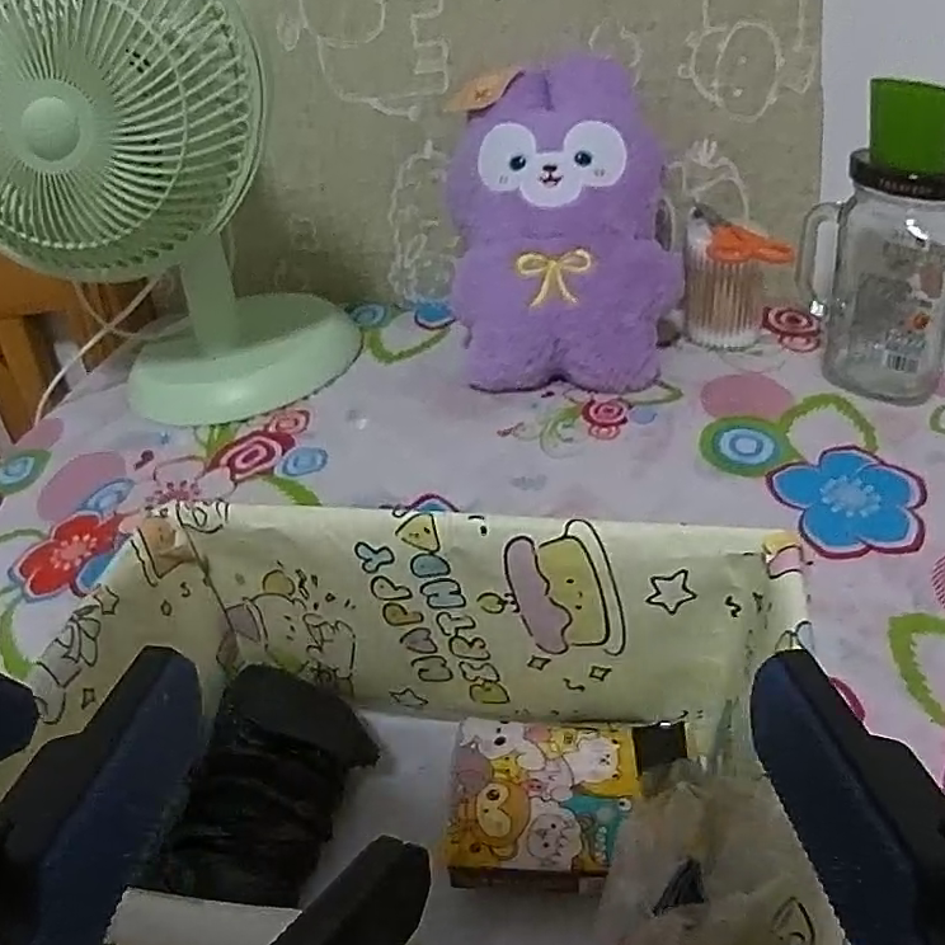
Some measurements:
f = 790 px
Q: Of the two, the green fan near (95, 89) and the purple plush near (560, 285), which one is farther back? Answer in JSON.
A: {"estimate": "purple plush"}
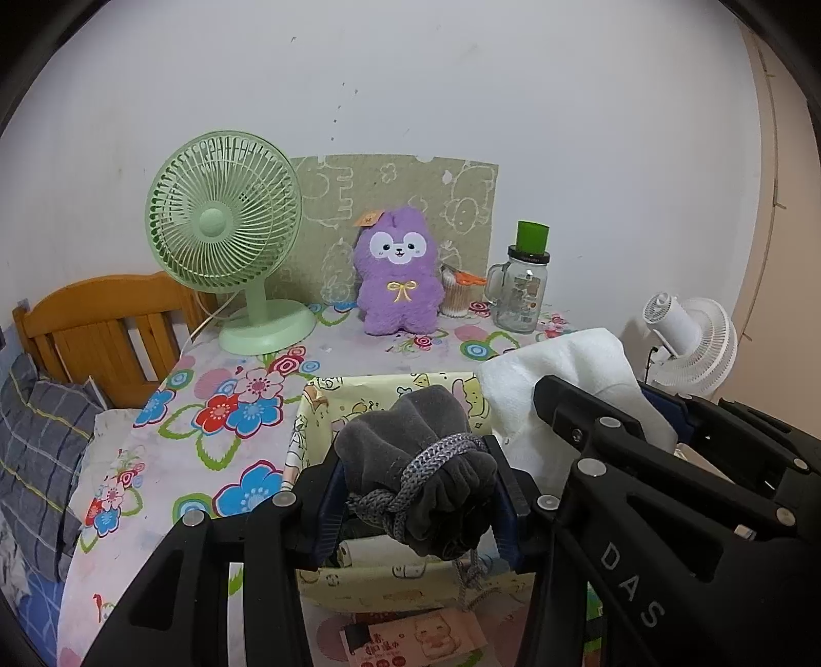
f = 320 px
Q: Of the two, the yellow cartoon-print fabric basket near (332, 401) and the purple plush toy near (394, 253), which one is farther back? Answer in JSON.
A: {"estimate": "purple plush toy"}
